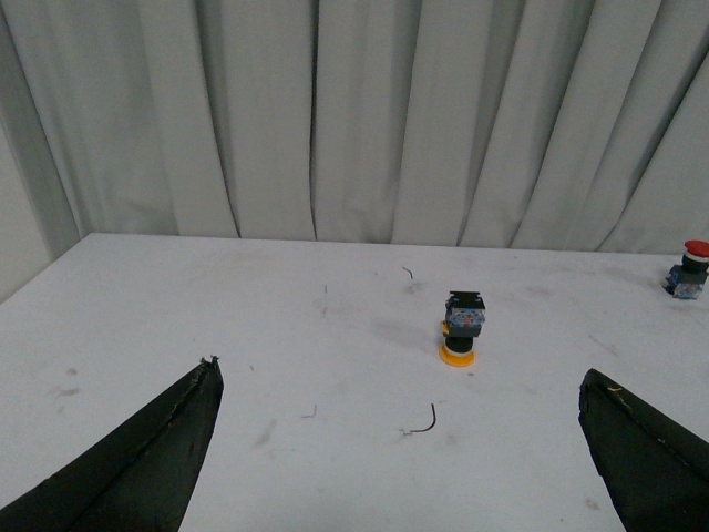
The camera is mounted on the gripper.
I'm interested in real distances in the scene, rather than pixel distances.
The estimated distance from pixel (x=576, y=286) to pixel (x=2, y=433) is 68.0 cm.
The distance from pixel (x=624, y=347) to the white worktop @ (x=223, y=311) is 48.3 cm.
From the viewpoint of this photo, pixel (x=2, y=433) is 38.4 cm away.
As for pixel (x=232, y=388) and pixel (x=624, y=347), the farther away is pixel (x=624, y=347).
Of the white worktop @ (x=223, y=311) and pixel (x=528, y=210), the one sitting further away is pixel (x=528, y=210).
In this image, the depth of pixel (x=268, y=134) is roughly 59.0 cm.
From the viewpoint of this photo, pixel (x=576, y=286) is 62.6 cm away.
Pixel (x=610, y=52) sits 51.9 cm from the camera.
